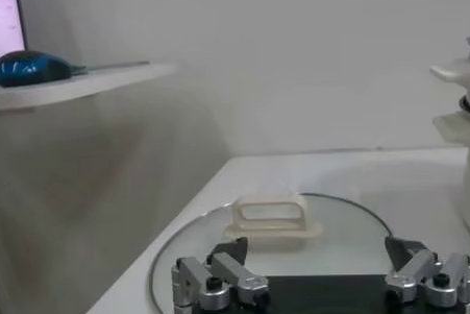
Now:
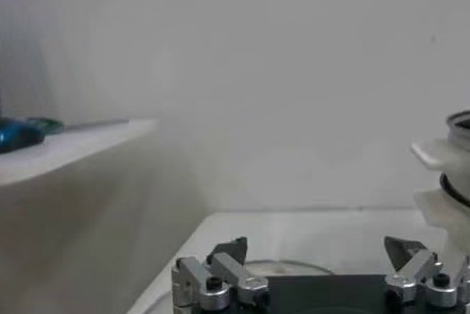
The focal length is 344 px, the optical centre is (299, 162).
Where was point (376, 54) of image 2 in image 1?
out of view
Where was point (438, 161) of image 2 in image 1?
[456, 73]
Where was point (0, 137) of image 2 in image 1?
[32, 68]
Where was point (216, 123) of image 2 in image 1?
[234, 67]
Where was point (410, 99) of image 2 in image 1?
[431, 35]
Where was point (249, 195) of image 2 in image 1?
[268, 139]
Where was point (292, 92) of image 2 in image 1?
[309, 31]
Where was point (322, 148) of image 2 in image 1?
[340, 89]
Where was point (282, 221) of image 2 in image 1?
[302, 162]
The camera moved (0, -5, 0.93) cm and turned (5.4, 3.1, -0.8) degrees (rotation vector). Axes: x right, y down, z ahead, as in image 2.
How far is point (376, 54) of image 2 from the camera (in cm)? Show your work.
Match in image 1: out of view, so can't triangulate
Depth by eye ≈ 63.0 cm
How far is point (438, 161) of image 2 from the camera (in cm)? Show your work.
Match in image 1: (456, 73)
Lens distortion: small
Without the rotation = (456, 73) rotated by (-5.4, -3.1, 0.8) degrees = (432, 110)
Parallax in y = 110 - 161 = -51 px
Pixels from centre = 110 - 162 = -52 px
Depth = (focal length * move down - pixels from centre * move ahead) / parallax = (344 * (-5) - (-52) * 0.93) / (-51) = (-1720 - (-48.36)) / (-51) = -1671.64 / (-51) = 32.8 cm
